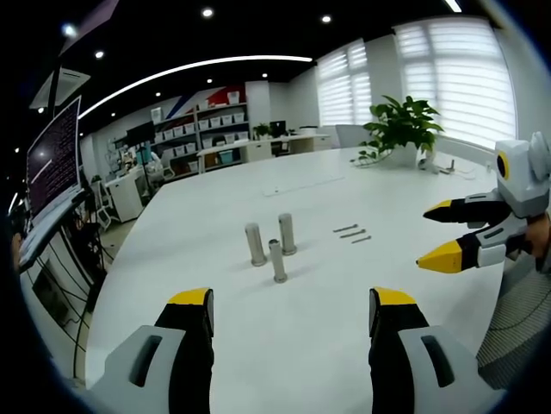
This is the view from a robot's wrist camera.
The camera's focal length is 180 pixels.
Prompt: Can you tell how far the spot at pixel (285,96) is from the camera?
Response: approx. 4851 millimeters

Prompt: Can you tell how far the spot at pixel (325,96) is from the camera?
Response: approx. 3548 millimeters

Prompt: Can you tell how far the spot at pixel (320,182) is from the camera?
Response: approx. 597 millimeters

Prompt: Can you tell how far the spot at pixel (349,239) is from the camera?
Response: approx. 305 millimeters

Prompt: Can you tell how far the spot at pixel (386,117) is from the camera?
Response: approx. 752 millimeters

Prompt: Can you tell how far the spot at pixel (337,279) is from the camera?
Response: approx. 226 millimeters

